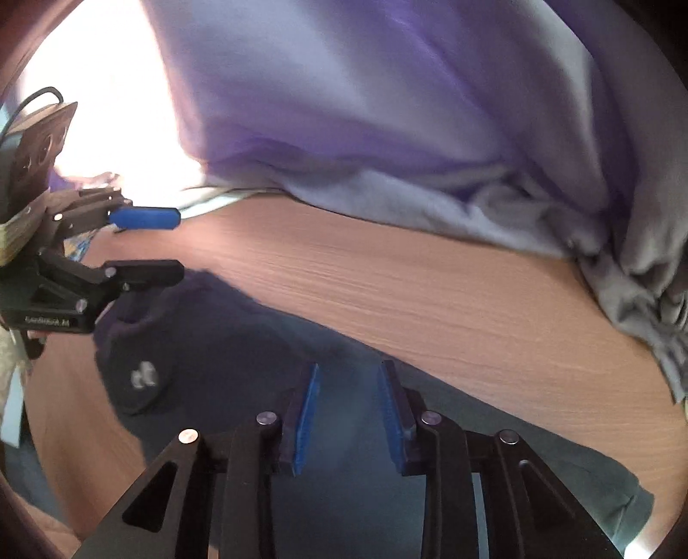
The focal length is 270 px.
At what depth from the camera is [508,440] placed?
60mm

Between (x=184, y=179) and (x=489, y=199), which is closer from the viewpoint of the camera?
(x=489, y=199)

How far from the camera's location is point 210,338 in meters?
0.173

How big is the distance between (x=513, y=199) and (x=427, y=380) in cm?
18.8

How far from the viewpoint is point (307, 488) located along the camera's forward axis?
0.325 ft

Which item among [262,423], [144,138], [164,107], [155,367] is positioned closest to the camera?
[262,423]

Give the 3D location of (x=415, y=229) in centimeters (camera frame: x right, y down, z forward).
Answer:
(6.6, -6.7, 24.3)

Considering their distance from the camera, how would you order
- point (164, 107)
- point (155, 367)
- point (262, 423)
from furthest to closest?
point (164, 107) > point (155, 367) > point (262, 423)

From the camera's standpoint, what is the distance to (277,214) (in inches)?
11.53

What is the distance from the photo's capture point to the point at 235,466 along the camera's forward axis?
0.051 meters

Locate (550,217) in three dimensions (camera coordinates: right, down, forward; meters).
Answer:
(0.191, -0.077, 0.187)

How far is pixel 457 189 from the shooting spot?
9.12 inches

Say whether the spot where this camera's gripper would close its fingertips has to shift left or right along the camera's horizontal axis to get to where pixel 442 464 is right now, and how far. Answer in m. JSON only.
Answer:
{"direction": "right", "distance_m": 0.022}

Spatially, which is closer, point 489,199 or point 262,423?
point 262,423

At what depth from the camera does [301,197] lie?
0.946 feet

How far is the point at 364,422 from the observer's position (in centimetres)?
12.1

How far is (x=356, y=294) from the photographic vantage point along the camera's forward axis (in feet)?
0.700

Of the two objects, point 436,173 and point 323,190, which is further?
point 323,190

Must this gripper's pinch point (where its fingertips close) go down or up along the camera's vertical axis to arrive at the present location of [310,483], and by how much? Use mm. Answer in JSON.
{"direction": "down", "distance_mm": 48}

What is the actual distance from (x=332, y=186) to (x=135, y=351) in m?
0.245

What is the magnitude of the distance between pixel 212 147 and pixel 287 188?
0.113m

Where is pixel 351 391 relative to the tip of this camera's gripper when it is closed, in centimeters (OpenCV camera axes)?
(0.2, 1.1, 0.4)

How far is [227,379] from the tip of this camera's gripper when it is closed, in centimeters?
6.9

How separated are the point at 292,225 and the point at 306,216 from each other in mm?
19

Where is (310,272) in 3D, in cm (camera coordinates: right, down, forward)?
(-3.2, -2.4, 23.3)

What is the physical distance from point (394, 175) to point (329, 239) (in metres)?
0.092

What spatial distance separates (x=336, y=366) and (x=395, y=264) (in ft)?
0.381
